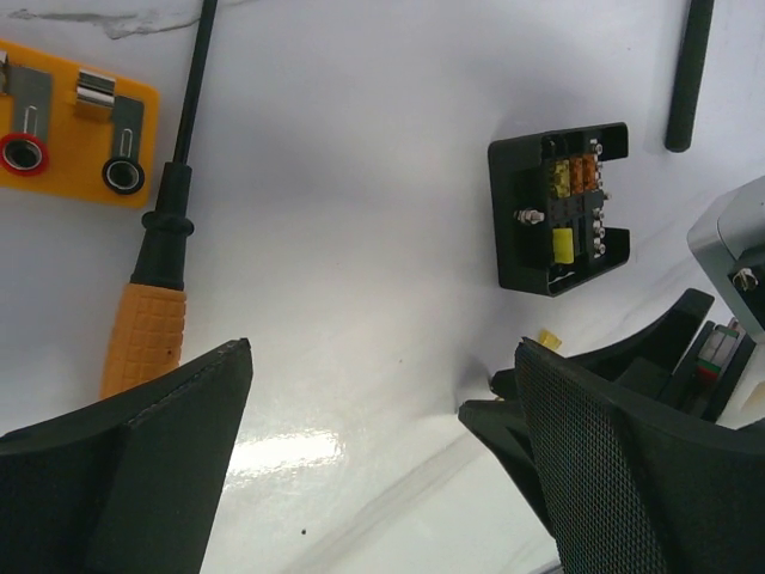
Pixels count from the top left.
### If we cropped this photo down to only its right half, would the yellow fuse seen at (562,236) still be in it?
yes

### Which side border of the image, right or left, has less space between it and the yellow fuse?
right

